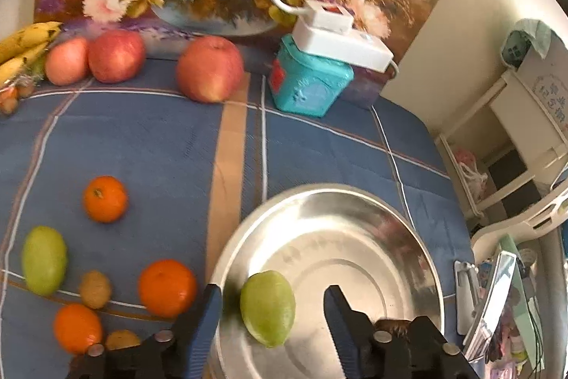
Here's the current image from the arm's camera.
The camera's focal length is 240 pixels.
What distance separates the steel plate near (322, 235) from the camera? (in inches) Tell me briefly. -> In camera coordinates, the steel plate near (322, 235) has a depth of 8.7 in.
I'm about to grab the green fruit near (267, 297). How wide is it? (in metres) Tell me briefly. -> Side to side, the width of the green fruit near (267, 297) is about 0.035 m.
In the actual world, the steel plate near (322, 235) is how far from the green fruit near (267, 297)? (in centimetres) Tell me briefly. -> From the steel plate near (322, 235) to the green fruit near (267, 297) it is 9.5 cm.
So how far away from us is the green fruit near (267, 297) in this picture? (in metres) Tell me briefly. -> The distance between the lens and the green fruit near (267, 297) is 0.148 m.
